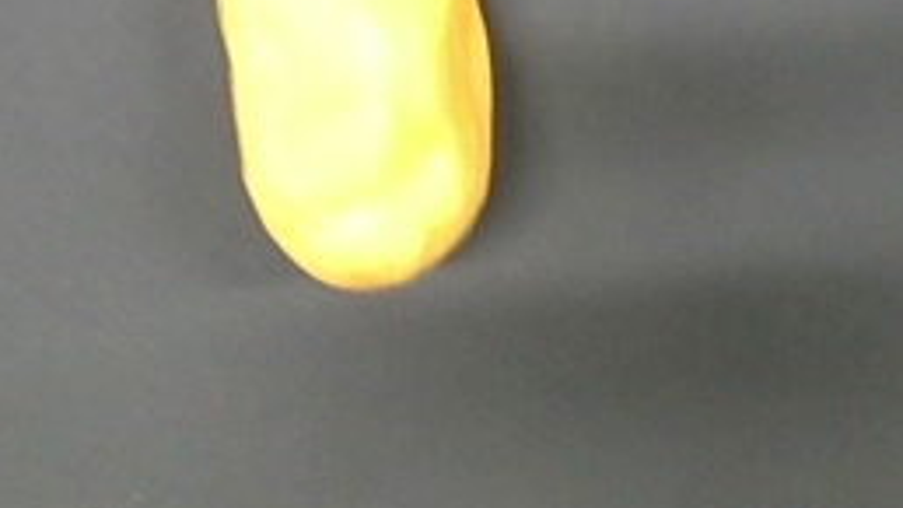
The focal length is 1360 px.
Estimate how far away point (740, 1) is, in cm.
35.1
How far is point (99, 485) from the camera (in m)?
0.381
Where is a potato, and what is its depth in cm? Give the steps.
Location: (351, 92)
Edges: (233, 106), (493, 67)
Span in the image = √((493 - 233)² + (106 - 67)²) = 263 px
Real span ≈ 6.3 cm
Depth = focal length × real span / span in the image = 1360 × 6.3 / 263 = 32.6 cm
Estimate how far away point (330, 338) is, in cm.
37.2
